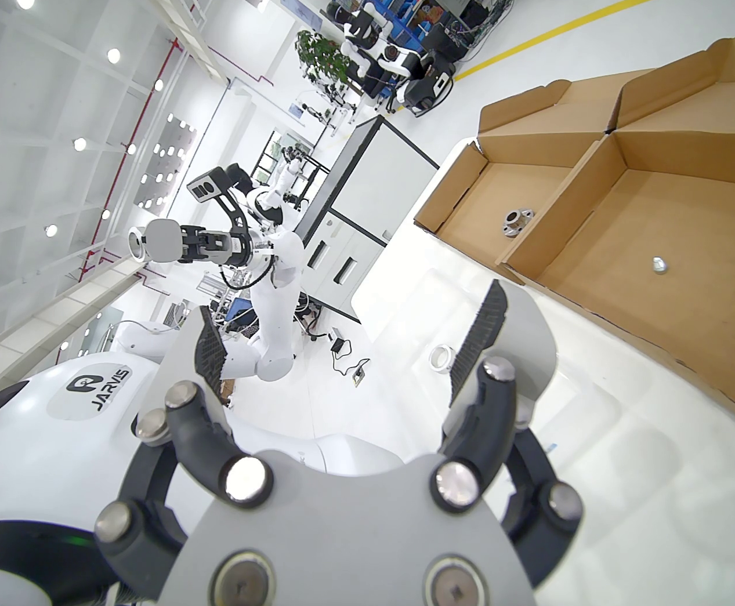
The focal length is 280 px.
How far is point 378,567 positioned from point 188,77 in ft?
19.122

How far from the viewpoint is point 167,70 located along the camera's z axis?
3724 millimetres

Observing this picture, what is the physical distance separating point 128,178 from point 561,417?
6036 mm

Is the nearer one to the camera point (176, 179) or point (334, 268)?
point (334, 268)

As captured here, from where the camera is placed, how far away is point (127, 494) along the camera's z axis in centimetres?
6.0

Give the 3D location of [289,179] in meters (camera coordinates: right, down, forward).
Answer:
(-0.502, -0.750, 1.651)

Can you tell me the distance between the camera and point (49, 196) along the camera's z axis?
311.1 cm

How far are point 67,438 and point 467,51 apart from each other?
4249 millimetres

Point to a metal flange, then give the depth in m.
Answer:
[517,220], 0.468 m

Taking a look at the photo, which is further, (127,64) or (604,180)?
(127,64)

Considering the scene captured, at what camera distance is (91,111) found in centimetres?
310.2

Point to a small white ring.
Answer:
(442,355)

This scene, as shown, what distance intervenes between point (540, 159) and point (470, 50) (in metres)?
3.625

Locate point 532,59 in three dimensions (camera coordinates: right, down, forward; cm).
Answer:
(122.3, -180.6, 192.6)

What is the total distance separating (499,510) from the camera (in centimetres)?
32.6

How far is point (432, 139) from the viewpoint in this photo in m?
2.771

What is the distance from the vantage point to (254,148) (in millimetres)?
4150

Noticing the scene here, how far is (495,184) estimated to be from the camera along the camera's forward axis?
58.7cm

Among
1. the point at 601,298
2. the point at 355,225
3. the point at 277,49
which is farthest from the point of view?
the point at 277,49
